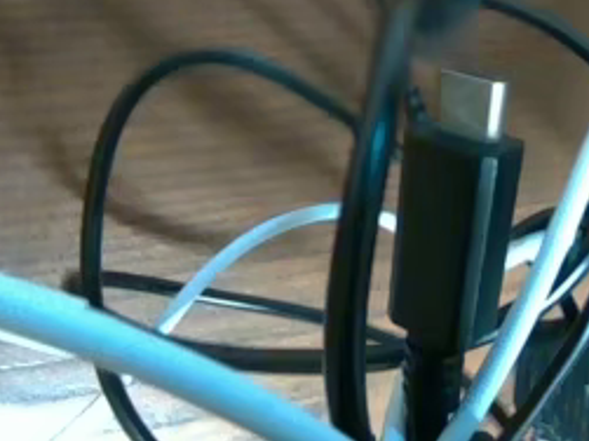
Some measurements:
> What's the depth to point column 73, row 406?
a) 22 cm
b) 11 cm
a
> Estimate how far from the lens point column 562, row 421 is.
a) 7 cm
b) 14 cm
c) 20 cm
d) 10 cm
b
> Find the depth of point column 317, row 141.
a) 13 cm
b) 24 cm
b
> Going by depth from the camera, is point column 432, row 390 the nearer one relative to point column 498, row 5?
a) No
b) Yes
b
